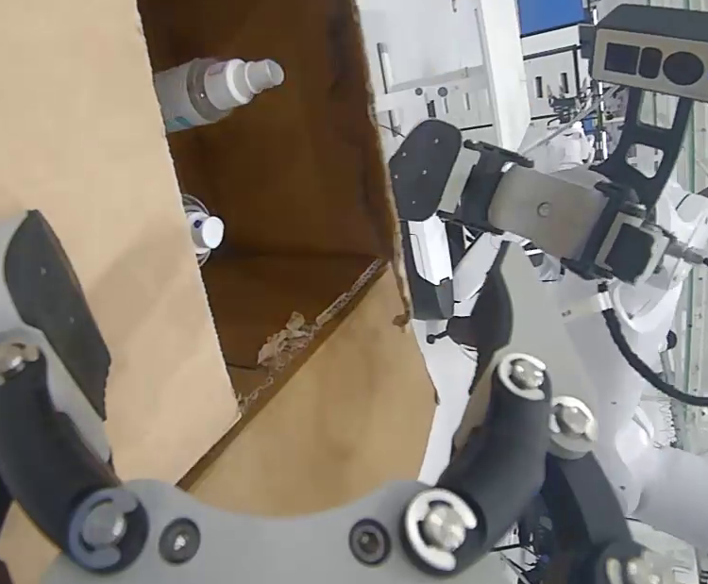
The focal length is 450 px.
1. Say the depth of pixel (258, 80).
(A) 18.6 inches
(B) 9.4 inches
B
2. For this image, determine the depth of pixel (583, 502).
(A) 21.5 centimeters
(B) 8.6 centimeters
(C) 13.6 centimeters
B
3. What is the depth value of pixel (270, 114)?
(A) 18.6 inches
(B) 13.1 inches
B
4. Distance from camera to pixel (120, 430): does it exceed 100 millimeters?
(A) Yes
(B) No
A
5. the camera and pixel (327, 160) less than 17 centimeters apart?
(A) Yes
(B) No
B
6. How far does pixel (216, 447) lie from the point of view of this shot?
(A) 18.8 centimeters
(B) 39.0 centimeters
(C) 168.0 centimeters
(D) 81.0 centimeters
A
